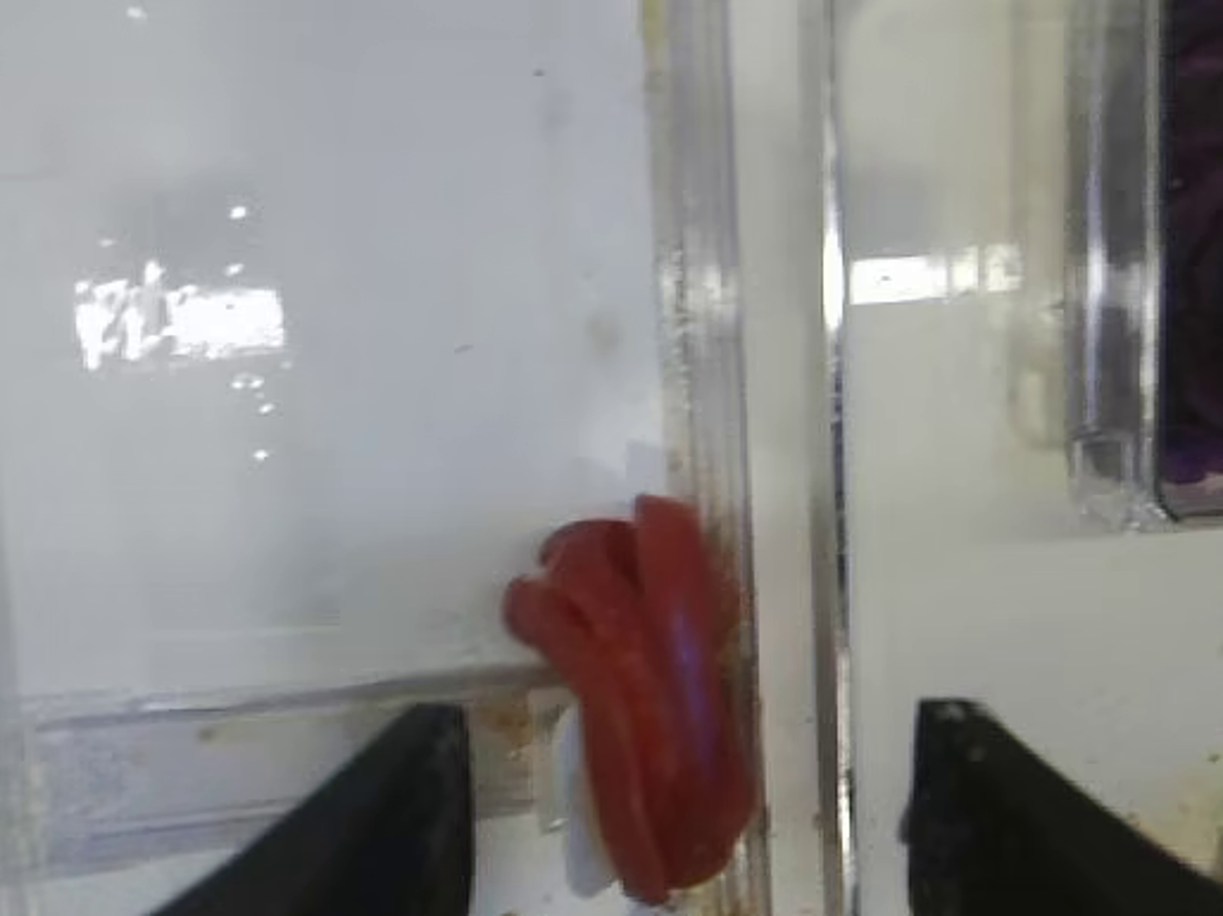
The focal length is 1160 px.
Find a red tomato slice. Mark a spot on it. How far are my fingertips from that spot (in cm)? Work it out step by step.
Where the fingertips would meet: pixel (695, 785), depth: about 12.1 cm
Red tomato slice: pixel (543, 619), depth: about 24.3 cm
Ahead = object depth - fingertip depth = 24.3 - 12.1 = 12.2 cm
Right of the fingertips: about -3.1 cm
Down from the fingertips: about -0.6 cm
Straight-line distance = sqrt(ahead^2 + right^2 + down^2) = sqrt(12.2^2 + (-3.1)^2 + (-0.6)^2) = 12.6 cm
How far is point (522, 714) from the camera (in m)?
0.28
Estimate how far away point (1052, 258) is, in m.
0.29
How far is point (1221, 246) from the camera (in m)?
0.26
